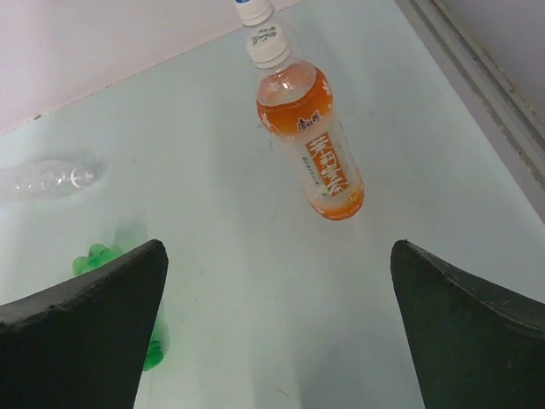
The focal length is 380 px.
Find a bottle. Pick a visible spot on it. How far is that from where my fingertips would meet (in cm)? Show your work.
Where the fingertips would meet: at (276, 249), depth ≈ 14.9 cm
Bottle: at (298, 114), depth ≈ 29.7 cm
Ahead = object depth - fingertip depth = 29.7 - 14.9 = 14.8 cm
Right of the fingertips ≈ 1.6 cm
Down from the fingertips ≈ -8.7 cm
Total distance = √(ahead² + right² + down²) = √(14.8² + 1.6² + (-8.7)²) = 17.2 cm
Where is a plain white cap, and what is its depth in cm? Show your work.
Position in the image: (268, 49)
Edges: (258, 28), (277, 64)
Size in the image = √((277 - 258)² + (64 - 28)²) = 41 px
Real size ≈ 2.9 cm
Distance = focal length · real size / size in the image = 380 · 2.9 / 41 = 26.9 cm
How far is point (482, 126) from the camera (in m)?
0.439
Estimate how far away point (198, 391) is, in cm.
38.5
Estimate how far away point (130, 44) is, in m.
0.727
